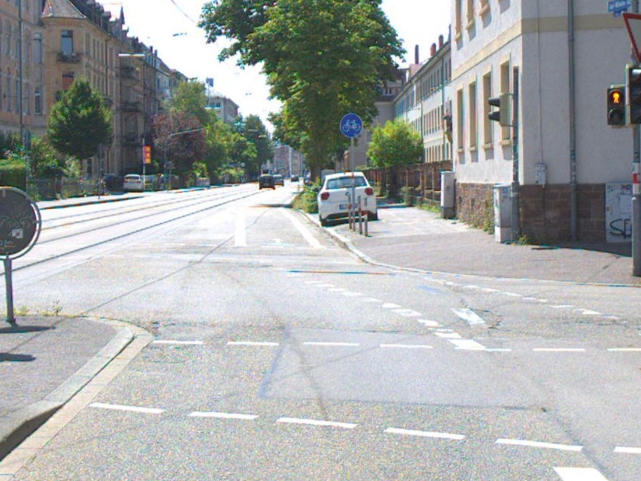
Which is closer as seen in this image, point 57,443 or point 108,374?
point 57,443

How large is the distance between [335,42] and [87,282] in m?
35.9

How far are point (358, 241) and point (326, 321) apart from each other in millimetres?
14631

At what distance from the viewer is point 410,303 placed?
559 inches

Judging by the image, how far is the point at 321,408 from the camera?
8127 mm

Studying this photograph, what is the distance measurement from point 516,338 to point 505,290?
4.32 m

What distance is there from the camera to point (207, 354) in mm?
10468

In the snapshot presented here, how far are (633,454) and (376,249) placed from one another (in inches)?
726

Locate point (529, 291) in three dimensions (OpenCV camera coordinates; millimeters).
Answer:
(2764, 633, 16013)

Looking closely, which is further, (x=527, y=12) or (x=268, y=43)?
(x=268, y=43)

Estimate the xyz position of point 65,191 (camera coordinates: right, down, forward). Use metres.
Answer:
(-16.30, -2.99, 77.37)

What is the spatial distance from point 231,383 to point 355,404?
1.26 m

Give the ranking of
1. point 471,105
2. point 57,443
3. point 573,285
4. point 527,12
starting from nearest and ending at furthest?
point 57,443 → point 573,285 → point 527,12 → point 471,105

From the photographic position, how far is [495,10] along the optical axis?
26.3 metres

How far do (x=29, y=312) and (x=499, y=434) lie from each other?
6.70m

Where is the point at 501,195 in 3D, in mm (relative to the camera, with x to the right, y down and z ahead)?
(3571, -845, 23845)

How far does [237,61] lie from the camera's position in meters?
65.4

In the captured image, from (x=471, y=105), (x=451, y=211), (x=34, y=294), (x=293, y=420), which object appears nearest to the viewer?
(x=293, y=420)

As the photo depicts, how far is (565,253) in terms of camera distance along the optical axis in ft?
69.8

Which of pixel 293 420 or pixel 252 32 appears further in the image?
pixel 252 32

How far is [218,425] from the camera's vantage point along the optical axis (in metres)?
7.67

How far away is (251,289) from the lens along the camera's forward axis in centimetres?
1594

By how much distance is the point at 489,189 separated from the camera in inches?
1091
